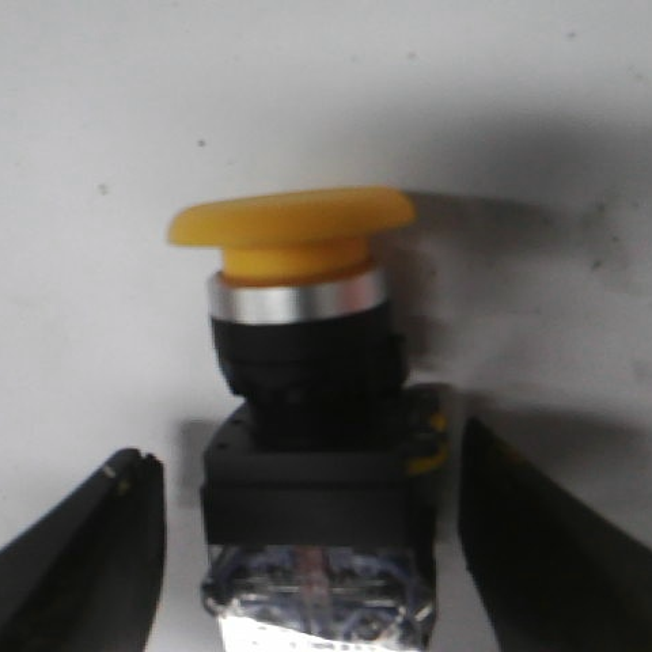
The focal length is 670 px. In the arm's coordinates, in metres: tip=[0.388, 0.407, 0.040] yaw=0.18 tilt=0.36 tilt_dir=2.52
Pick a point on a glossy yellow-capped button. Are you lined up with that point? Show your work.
Glossy yellow-capped button: pixel (307, 409)
Where the gripper would land: (313, 493)
Gap right in the image ≈ 0.003 m
Gap up in the image ≈ 0.019 m
Image right, in the arm's axes = (cos(yaw), sin(yaw)) = (cos(0.18), sin(0.18)) = (0.984, 0.179)
Image up, in the arm's axes = (-sin(yaw), cos(yaw)) = (-0.179, 0.984)
Move = gap right · image right + gap up · image up = 0.003 · (0.984, 0.179) + 0.019 · (-0.179, 0.984) = (0.000, 0.019) m
Target = tip + move = (0.388, 0.407) + (0.000, 0.019) = (0.388, 0.426) m
Distance to move = √(0.000² + 0.019²) = 0.019 m
Lined up (within 0.02 m)? 0.019 < 0.02, so yes
